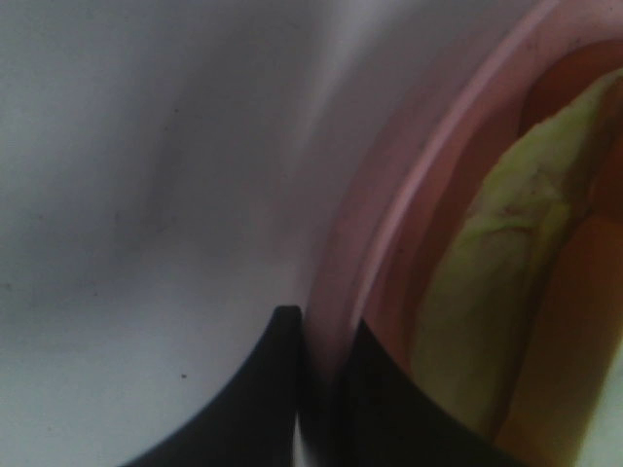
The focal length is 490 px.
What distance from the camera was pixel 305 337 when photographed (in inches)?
3.84

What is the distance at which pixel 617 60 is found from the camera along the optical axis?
0.367ft

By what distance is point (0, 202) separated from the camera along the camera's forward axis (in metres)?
0.12

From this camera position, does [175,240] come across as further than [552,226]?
Yes

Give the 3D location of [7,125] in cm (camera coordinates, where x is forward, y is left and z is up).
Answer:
(11.3, 7.0, 2.1)

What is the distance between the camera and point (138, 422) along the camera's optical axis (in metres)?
0.15

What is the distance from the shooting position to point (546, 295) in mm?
115

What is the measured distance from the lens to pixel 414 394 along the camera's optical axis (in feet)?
0.26

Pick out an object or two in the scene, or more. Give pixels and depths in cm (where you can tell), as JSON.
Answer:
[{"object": "pink plate", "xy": [427, 185]}, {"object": "sandwich", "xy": [507, 292], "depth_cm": 12.1}]

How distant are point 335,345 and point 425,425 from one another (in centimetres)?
2.8

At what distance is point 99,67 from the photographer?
0.389ft

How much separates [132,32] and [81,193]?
42 mm

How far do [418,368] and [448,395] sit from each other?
0.039 feet

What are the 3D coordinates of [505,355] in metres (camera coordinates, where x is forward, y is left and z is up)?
(0.124, -0.049, -0.036)

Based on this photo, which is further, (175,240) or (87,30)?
(175,240)

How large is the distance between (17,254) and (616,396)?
144 millimetres

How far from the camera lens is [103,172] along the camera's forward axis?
126mm

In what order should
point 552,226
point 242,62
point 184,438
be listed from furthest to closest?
point 242,62 → point 552,226 → point 184,438
